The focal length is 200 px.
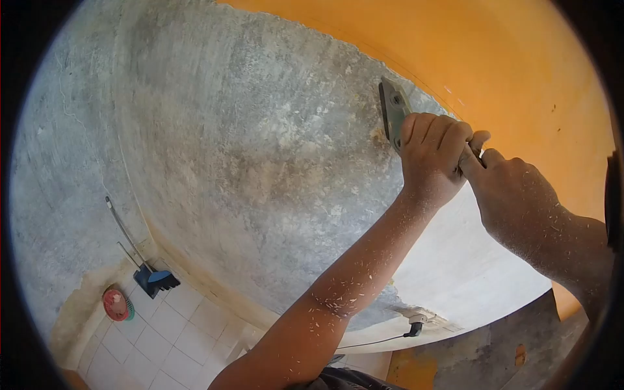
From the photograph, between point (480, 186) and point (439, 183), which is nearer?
point (480, 186)

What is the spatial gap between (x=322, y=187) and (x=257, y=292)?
0.725 metres

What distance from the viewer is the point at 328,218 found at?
393 mm

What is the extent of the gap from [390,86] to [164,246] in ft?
5.352

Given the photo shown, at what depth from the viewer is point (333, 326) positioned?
236 mm

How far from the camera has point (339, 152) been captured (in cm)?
30.2

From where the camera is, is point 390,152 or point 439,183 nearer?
point 439,183

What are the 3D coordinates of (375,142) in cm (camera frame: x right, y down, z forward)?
(8.6, -8.5, 27.0)

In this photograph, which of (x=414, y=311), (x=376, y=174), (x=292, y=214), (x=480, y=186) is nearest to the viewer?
(x=480, y=186)

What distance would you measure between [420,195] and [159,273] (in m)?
2.042

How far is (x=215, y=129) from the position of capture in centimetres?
35.9

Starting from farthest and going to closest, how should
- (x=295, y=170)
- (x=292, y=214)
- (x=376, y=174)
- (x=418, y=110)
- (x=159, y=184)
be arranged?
(x=159, y=184)
(x=292, y=214)
(x=295, y=170)
(x=376, y=174)
(x=418, y=110)

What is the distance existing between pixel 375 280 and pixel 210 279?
3.875ft

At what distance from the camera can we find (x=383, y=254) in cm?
23.7

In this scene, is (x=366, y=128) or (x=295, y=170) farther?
(x=295, y=170)

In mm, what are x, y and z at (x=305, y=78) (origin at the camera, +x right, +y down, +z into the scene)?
(-15, -174, 245)

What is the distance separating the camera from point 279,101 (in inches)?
11.04

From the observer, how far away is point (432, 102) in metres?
0.204

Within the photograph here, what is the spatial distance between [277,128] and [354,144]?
5.08 inches

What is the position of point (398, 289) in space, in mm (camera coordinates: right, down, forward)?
(218, 232, 458)

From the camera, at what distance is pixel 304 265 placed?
1.730 feet

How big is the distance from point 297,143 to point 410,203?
0.197 meters

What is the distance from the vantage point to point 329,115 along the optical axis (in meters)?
0.270
